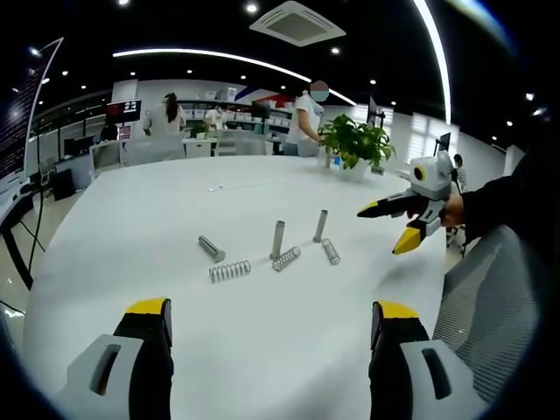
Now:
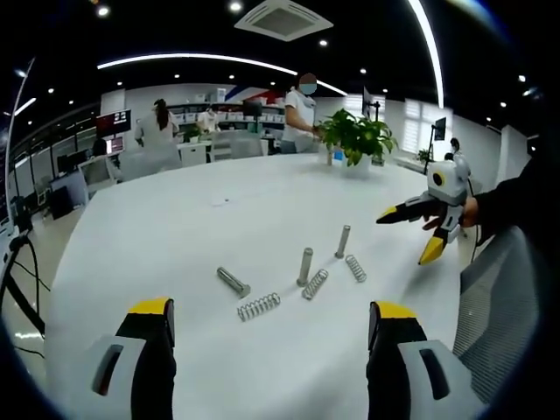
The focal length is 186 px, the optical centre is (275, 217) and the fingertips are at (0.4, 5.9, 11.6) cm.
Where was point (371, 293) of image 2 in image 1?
[343, 275]
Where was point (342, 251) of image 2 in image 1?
[320, 235]
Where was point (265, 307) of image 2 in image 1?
[235, 272]
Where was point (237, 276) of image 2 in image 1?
[214, 243]
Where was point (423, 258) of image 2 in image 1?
[398, 247]
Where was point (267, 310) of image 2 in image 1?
[237, 275]
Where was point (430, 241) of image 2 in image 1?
[405, 232]
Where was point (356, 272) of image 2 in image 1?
[330, 254]
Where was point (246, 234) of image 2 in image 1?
[232, 214]
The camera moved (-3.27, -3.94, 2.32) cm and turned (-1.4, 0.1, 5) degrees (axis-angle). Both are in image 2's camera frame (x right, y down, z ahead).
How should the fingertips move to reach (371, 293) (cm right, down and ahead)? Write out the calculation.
In image 1: (343, 275)
Lens distortion: too large to triangulate
Estimated depth ≈ 22.2 cm
Right of the camera ≈ 13.6 cm
Down from the camera ≈ 10.8 cm
From the fingertips = (right, down, depth) - fingertips = (13.6, 10.8, 22.2) - (0.4, 5.9, 11.6) = (13.2, 4.9, 10.6) cm
Would closing now pinch that exact spot? no
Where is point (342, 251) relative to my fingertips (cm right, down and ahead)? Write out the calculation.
In image 1: (320, 235)
Lens distortion: small
Without the rotation = (320, 235) rotated by (1.4, -0.1, -5) degrees = (321, 226)
Parallax in y = 226 - 251 = -25 px
Pixels from centre = 226 - 217 = 9 px
Depth = (focal length × move down - pixels from centre × move ahead) / parallax = (186 × (-3.94) - 9 × 2.32) / (-25) = (-732.84 - 20.88) / (-25) = -753.72 / (-25) = 30.1 cm
Right of the camera ≈ 11.6 cm
Down from the camera ≈ 5.9 cm
From the fingertips = (right, down, depth) - fingertips = (11.6, 5.9, 30.1) - (0.4, 5.9, 11.6) = (11.2, 0.0, 18.5) cm
Would closing now pinch that exact spot? no
